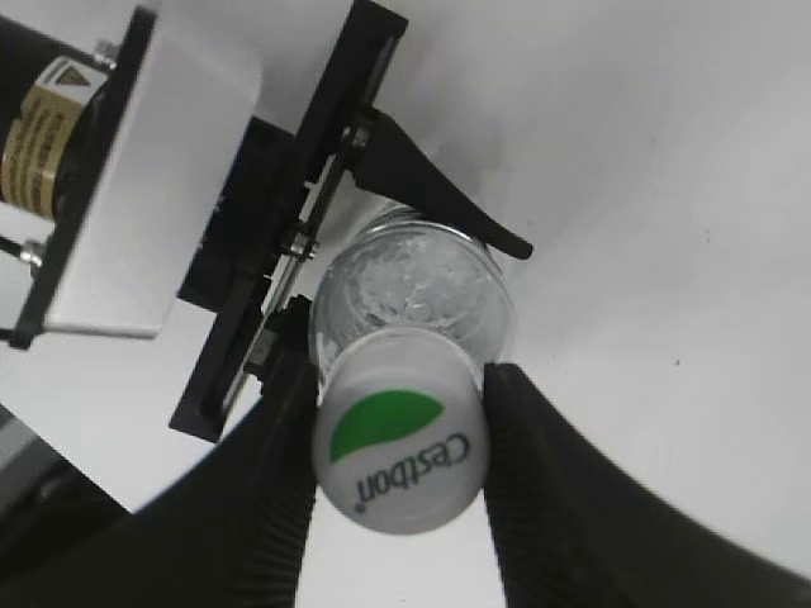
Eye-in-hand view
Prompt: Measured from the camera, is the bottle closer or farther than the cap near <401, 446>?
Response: farther

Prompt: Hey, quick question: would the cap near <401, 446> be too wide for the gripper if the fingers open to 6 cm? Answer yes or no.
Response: no

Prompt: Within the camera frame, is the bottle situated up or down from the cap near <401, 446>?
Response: up

